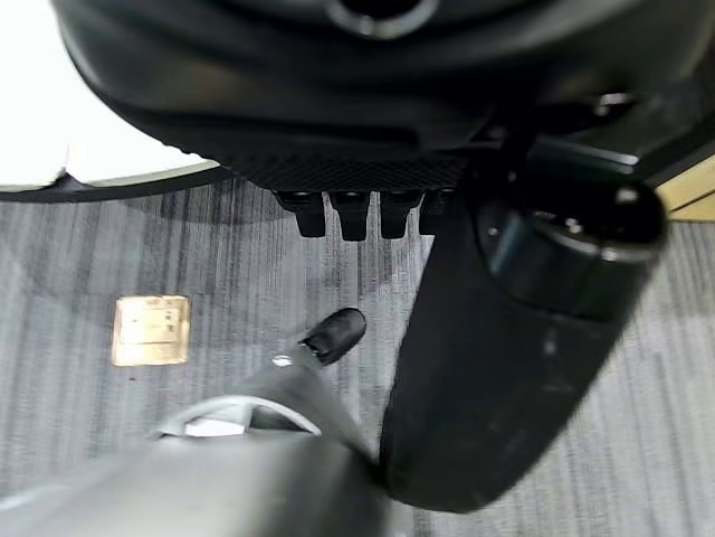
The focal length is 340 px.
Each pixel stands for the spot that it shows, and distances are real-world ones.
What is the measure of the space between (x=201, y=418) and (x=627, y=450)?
750mm

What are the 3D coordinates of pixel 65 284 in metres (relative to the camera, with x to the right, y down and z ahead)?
(-0.516, 0.004, 0.570)

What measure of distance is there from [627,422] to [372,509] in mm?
729

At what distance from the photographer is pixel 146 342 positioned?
1.847ft

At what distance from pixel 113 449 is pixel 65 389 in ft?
0.402

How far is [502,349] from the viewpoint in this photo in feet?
0.163

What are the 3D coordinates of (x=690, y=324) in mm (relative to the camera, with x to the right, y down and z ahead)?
(633, 86, 682)

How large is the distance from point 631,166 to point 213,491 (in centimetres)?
11.2

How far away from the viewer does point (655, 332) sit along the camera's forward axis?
0.672 m

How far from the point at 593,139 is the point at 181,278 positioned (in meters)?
0.656

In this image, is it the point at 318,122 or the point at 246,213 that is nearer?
the point at 318,122

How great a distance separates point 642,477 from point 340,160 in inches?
32.17

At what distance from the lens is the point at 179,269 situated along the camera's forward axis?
59.5 cm

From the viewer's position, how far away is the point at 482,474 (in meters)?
0.066

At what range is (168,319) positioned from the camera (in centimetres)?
57.4

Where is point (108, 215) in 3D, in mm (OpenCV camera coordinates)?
(-465, -117, 599)

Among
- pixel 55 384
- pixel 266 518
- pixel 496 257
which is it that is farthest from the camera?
pixel 55 384

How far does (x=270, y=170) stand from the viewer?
0.228 ft

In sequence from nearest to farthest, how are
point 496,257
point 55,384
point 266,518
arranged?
1. point 496,257
2. point 266,518
3. point 55,384

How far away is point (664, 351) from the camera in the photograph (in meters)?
0.665

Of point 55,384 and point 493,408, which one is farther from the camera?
point 55,384

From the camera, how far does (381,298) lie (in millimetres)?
626

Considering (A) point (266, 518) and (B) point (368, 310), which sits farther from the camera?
(B) point (368, 310)
